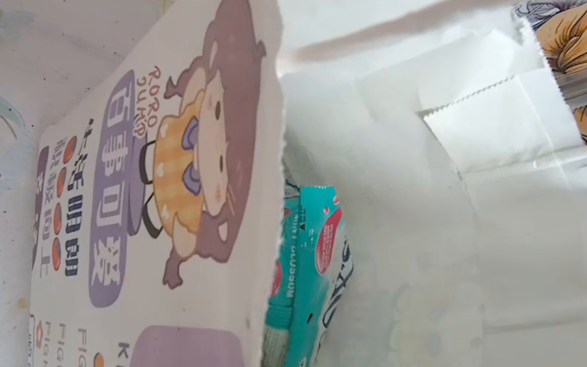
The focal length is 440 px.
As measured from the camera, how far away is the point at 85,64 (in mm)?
326

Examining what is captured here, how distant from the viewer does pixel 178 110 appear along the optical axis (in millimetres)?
133

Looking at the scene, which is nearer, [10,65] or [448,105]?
[448,105]

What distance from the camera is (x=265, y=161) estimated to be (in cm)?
9.2

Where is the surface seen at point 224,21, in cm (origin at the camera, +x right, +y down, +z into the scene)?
(-1.9, -4.1, 11.4)

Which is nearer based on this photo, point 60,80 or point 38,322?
point 38,322

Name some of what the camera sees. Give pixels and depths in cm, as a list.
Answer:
- teal snack [305, 287]: 22.7 cm

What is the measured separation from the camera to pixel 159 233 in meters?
0.134

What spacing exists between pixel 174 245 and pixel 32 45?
26.0cm

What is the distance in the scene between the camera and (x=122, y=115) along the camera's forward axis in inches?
6.74

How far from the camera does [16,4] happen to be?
297 mm

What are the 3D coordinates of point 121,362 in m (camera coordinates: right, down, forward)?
(-0.060, 0.057, 0.150)

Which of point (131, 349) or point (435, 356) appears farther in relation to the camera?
point (435, 356)

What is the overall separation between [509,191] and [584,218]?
0.033 meters

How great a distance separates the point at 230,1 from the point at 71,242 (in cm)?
14.8

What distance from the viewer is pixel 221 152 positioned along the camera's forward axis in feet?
0.356

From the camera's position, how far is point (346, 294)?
278 millimetres

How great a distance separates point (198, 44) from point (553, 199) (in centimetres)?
19.2
